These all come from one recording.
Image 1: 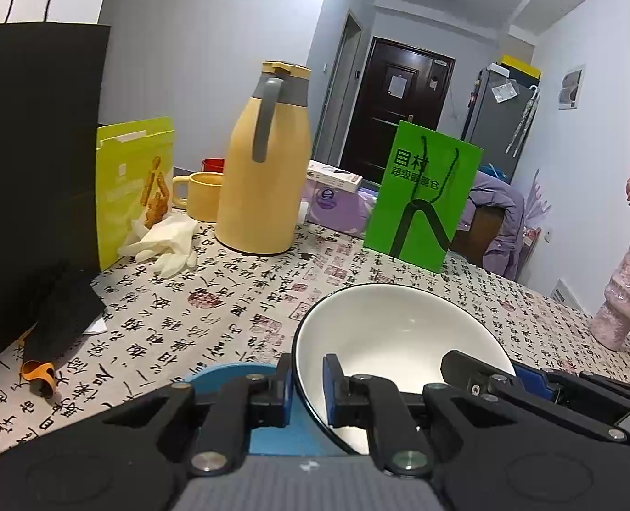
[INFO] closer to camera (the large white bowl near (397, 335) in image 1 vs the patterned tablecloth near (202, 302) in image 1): The large white bowl
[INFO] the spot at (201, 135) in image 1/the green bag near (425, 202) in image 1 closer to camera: The green bag near (425, 202) in image 1
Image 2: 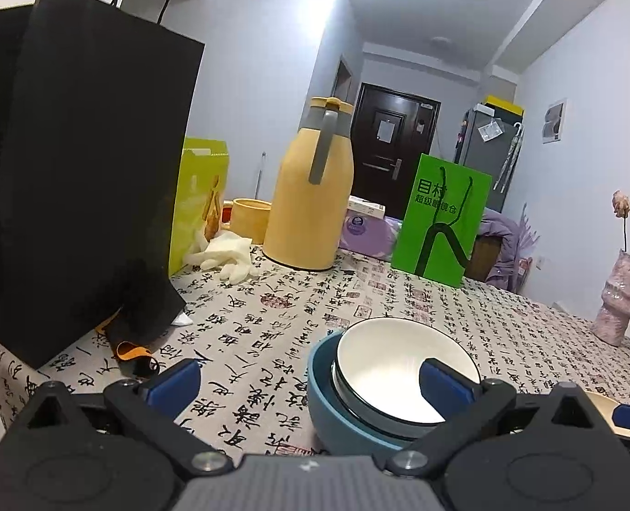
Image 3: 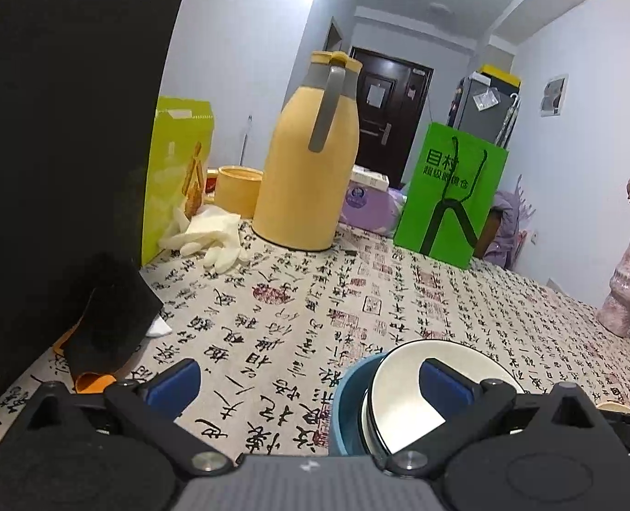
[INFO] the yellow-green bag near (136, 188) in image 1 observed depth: 47.0 cm
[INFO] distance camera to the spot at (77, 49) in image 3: 16.9 cm
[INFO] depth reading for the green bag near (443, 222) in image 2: 75.2 cm
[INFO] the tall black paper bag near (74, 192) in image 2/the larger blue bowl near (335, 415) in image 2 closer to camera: The larger blue bowl
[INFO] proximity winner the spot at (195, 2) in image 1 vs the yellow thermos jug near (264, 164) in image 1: The yellow thermos jug near (264, 164) in image 1
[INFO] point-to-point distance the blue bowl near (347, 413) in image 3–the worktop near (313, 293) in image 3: 25.4 cm
